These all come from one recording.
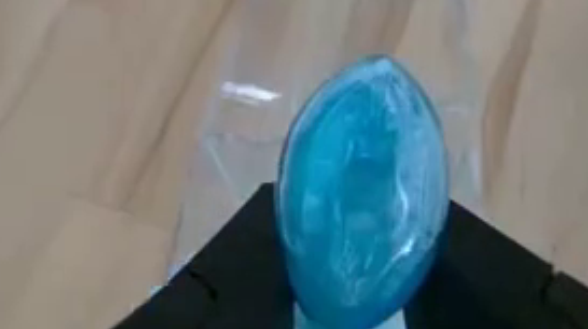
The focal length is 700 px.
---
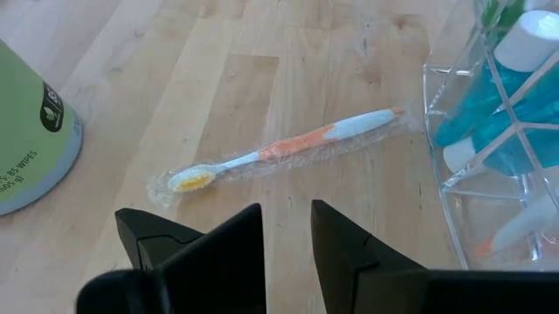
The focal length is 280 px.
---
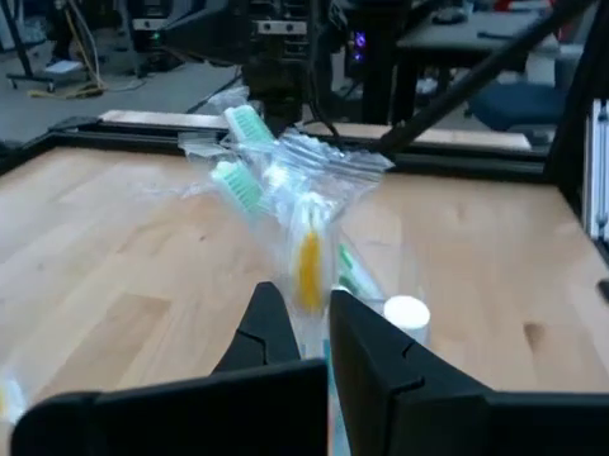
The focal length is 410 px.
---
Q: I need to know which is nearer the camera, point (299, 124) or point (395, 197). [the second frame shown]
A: point (395, 197)
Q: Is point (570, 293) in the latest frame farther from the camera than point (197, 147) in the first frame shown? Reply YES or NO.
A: YES
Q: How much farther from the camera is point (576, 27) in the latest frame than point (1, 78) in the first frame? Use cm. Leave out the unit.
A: 22.8
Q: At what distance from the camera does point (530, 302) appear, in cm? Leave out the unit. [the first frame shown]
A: 6.9
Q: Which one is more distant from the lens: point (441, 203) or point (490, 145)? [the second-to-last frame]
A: point (441, 203)
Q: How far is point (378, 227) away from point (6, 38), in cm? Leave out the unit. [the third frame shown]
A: 627.9
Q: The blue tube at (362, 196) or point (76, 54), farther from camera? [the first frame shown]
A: point (76, 54)
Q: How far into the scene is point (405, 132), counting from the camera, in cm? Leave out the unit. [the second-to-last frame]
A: 22.6
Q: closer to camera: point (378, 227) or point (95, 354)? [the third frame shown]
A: point (95, 354)
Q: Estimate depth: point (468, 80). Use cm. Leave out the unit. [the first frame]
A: 25.7
